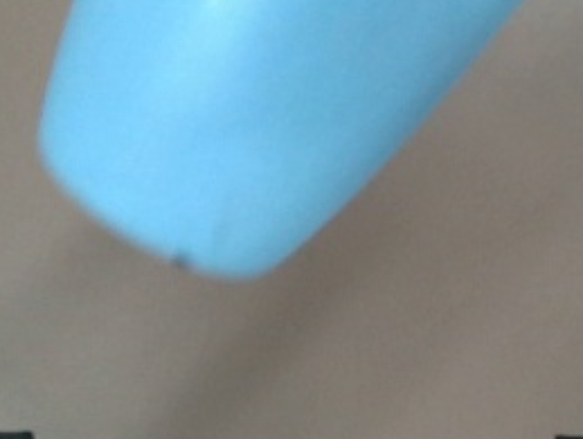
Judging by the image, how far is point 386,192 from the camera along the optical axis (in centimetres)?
64.8

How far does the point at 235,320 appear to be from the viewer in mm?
640

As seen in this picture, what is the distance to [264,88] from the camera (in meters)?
0.152

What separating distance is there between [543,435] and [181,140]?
21.68 inches

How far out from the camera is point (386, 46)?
0.494 ft

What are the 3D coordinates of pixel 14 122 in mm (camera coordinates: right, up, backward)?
(-201, 72, -647)

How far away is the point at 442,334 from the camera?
25.29 inches

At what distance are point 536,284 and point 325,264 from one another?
0.522 feet

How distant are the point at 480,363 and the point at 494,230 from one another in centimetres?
9.8

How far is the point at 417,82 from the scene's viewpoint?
0.516 feet

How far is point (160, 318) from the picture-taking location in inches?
25.19

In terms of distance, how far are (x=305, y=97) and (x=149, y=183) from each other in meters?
0.033

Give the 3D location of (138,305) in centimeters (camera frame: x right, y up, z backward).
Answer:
(-10.9, -6.0, -64.0)

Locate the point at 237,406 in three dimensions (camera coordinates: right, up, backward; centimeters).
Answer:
(-3.7, -13.2, -63.7)

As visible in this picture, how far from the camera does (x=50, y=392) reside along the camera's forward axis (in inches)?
25.01

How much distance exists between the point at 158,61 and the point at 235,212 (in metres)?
0.031

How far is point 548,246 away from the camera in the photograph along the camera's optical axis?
64.8cm

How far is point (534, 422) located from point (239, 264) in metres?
0.526
